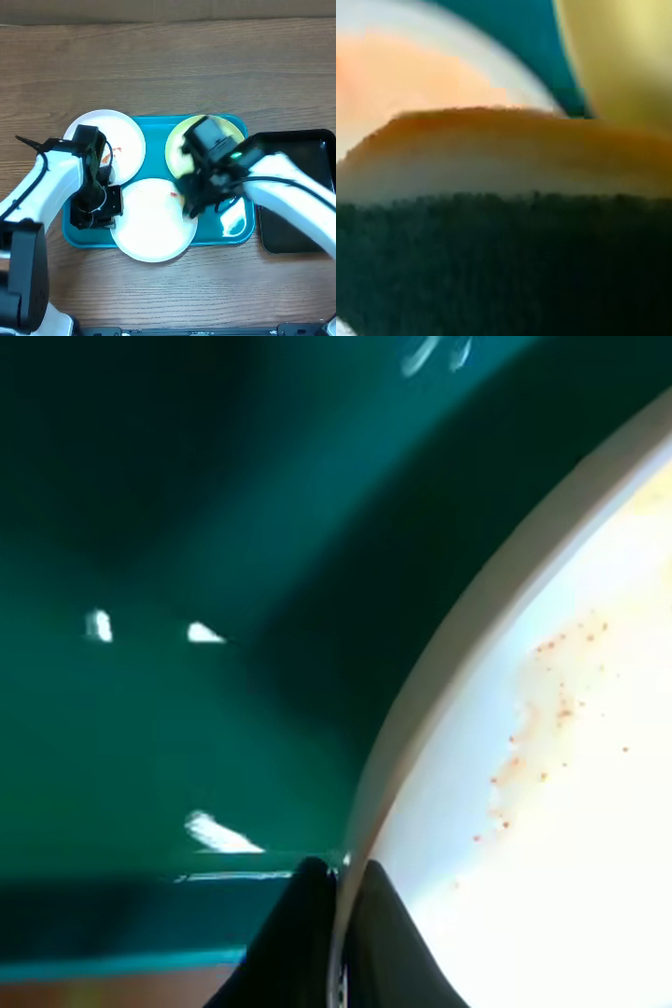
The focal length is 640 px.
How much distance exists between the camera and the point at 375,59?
0.18m

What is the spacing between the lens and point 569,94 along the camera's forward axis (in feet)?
0.55

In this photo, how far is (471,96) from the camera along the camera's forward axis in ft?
0.55

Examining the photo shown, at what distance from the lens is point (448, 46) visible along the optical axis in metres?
0.17

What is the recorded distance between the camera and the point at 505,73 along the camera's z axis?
162mm

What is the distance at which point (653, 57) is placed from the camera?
15.1 centimetres

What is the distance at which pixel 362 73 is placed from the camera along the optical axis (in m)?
0.18

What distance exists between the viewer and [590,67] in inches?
5.89

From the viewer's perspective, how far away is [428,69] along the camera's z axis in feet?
0.57
